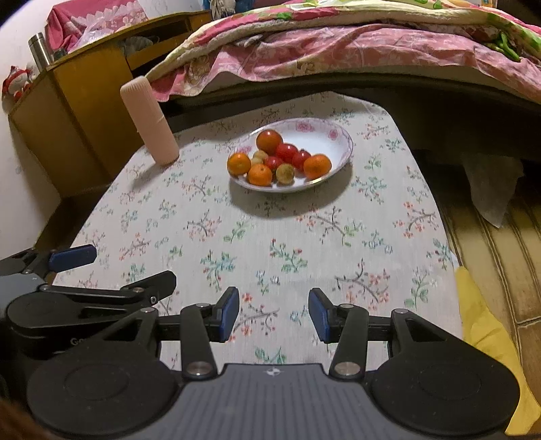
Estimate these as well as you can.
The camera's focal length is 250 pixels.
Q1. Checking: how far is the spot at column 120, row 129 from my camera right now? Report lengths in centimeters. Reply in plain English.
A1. The spot at column 120, row 129 has a depth from the camera of 74.9 cm.

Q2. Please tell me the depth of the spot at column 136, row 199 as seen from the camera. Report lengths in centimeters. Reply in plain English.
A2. The spot at column 136, row 199 has a depth from the camera of 41.7 cm.

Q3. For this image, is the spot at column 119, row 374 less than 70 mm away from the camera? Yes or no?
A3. yes

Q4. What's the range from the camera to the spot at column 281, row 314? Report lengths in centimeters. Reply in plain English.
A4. The spot at column 281, row 314 lies at roughly 23.4 cm from the camera.

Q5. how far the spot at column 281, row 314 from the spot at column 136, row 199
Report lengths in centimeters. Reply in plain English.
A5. The direct distance between the spot at column 281, row 314 and the spot at column 136, row 199 works out to 35.0 cm.

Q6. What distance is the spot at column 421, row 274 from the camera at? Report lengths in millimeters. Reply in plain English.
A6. From where the picture was taken, the spot at column 421, row 274 is about 218 mm away.

